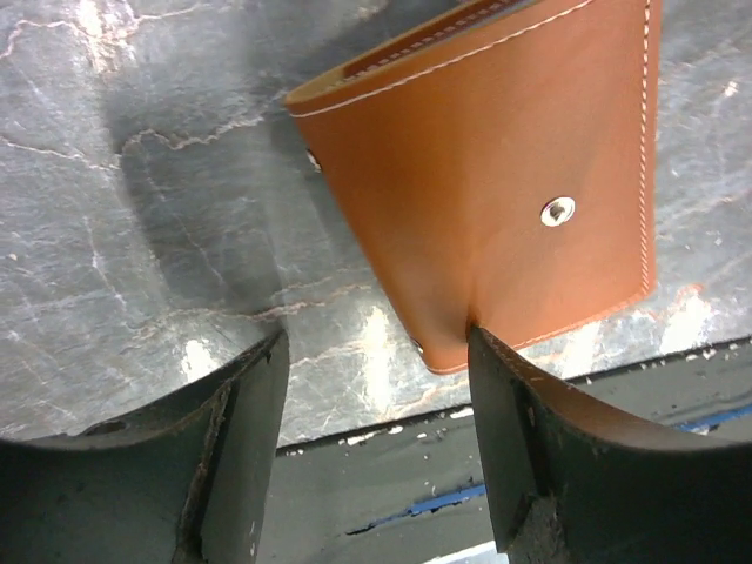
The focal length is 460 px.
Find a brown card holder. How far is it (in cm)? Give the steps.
Location: (484, 152)
Endpoints: (362, 246), (655, 101)
Apparent size = √((655 - 362)² + (246 - 101)²) = 327 px
True size ≈ 8.1 cm
Distance = focal length · true size / apparent size = 460 · 8.1 / 327 = 11.4 cm
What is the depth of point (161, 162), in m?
0.11
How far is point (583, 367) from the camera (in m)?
0.21
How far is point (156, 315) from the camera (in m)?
0.13
